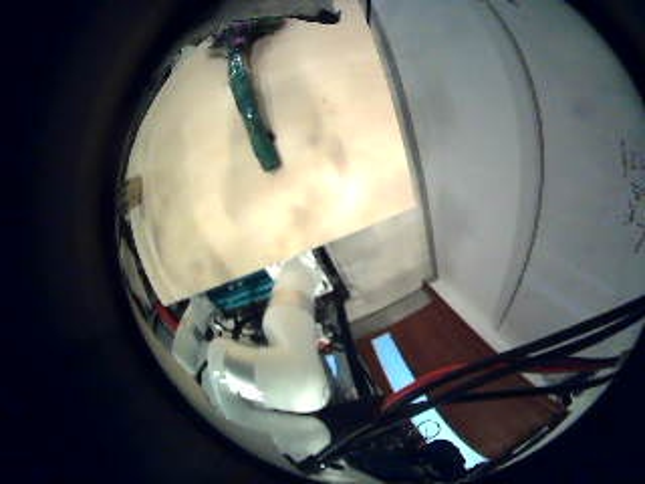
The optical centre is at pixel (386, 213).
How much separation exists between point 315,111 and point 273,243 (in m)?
0.29

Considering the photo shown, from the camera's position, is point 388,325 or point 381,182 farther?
point 388,325

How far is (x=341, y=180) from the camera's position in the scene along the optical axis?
0.31m

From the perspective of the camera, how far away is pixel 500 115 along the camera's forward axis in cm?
33.6

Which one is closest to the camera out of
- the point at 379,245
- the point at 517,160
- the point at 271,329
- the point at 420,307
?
the point at 271,329

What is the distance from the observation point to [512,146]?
34.5cm

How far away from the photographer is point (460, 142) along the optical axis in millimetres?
538

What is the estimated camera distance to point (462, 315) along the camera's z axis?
1.13 m

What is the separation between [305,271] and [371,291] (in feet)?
4.00

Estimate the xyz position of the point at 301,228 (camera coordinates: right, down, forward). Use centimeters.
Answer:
(-18.7, 3.4, 29.8)

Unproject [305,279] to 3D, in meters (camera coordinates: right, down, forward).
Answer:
(-0.192, 0.154, 0.309)

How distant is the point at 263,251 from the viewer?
27.1 cm

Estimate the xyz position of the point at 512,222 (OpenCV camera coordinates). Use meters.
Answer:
(0.466, 0.036, 0.463)

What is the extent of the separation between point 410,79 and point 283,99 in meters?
0.71

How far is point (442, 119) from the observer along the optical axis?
584mm

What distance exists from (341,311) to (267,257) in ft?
2.63

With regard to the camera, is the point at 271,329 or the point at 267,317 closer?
the point at 271,329

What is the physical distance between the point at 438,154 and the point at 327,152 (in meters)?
0.59

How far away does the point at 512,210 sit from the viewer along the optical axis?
1.451 ft

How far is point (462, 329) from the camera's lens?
3.601 ft

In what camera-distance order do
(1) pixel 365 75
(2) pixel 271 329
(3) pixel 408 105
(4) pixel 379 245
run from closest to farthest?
(2) pixel 271 329
(1) pixel 365 75
(3) pixel 408 105
(4) pixel 379 245

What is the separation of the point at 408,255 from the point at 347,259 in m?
0.59

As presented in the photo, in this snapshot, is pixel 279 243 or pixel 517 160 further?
pixel 517 160
